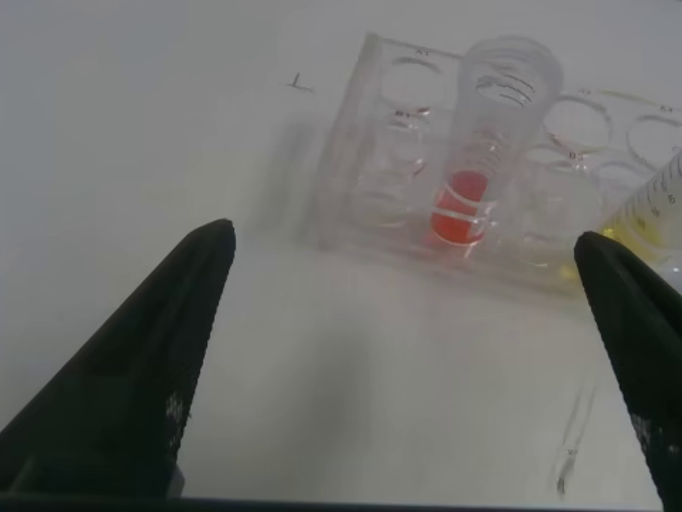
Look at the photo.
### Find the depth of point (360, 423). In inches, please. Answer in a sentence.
Point (360, 423) sits about 8.3 in away.

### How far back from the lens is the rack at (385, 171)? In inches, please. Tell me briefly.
Around 10.2 in.

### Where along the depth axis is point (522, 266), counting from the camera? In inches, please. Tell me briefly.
9.3 in, roughly.

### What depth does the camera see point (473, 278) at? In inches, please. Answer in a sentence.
It's roughly 9.2 in from the lens.

